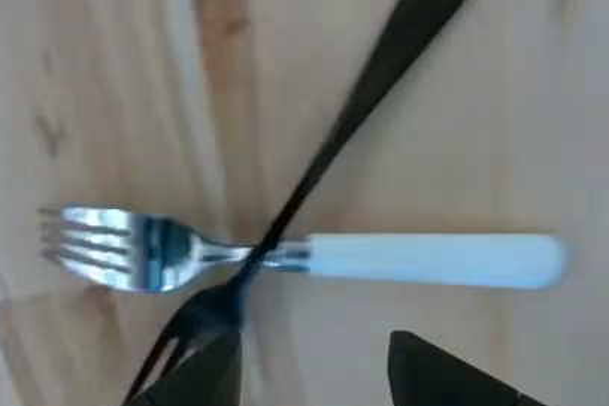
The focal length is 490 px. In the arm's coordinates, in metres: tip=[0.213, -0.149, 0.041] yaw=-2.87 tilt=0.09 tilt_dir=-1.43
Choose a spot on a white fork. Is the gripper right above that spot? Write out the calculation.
White fork: pixel (305, 255)
Going straight down, the gripper lands at: (306, 287)
Error right in the picture ~ 0.000 m
Error up in the picture ~ 0.014 m
Picture right, in the arm's axes = (cos(yaw), sin(yaw)) = (cos(-2.87), sin(-2.87)) = (-0.963, -0.268)
Picture up, in the arm's axes = (-sin(yaw), cos(yaw)) = (0.268, -0.963)
Move = error right * picture right + error up * picture up = 0.000 * (-0.963, -0.268) + 0.014 * (0.268, -0.963) = (0.004, -0.013) m
Goal = tip + move = (0.213, -0.149) + (0.004, -0.013) = (0.217, -0.162) m
Length of the move = sqrt(0.004**2 + (-0.013)**2) = 0.014 m
Lined up (within 0.02 m)? 0.014 < 0.02, so yes
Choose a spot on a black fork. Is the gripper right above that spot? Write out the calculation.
Black fork: pixel (360, 103)
Going straight down, the gripper lands at: (306, 287)
Error right in the picture ~ 0.015 m
Error up in the picture ~ 0.058 m
Picture right, in the arm's axes = (cos(yaw), sin(yaw)) = (cos(-2.87), sin(-2.87)) = (-0.963, -0.268)
Picture up, in the arm's axes = (-sin(yaw), cos(yaw)) = (0.268, -0.963)
Move = error right * picture right + error up * picture up = 0.015 * (-0.963, -0.268) + 0.058 * (0.268, -0.963) = (0.001, -0.060) m
Goal = tip + move = (0.213, -0.149) + (0.001, -0.060) = (0.214, -0.209) m
Length of the move = sqrt(0.001**2 + (-0.060)**2) = 0.060 m
Lined up (within 0.02 m)? 0.060 >= 0.02, so no
